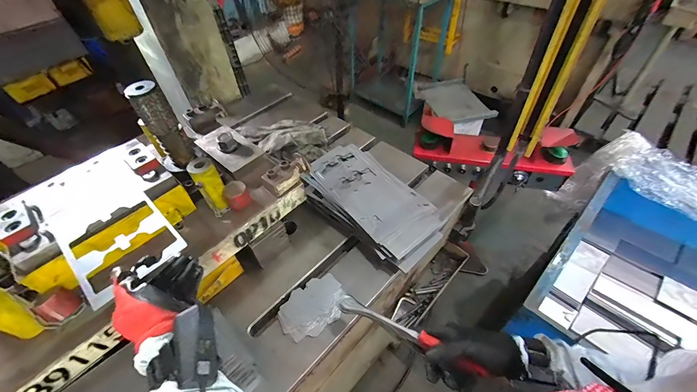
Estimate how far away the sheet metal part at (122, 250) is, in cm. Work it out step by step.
Endpoints: (74, 274), (161, 212)
Actual size ≈ 14.8 cm
Size in the image = sqrt((161 - 74)^2 + (274 - 212)^2) = 107 px
Focal length ≈ 310 px
Depth = focal length * actual size / size in the image = 310 * 14.8 / 107 = 42.9 cm
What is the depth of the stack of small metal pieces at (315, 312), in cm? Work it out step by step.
Endpoints: (282, 332), (341, 284)
Actual size ≈ 13.6 cm
Size in the image = sqrt((341 - 282)^2 + (332 - 284)^2) = 76 px
Depth = focal length * actual size / size in the image = 310 * 13.6 / 76 = 55.5 cm
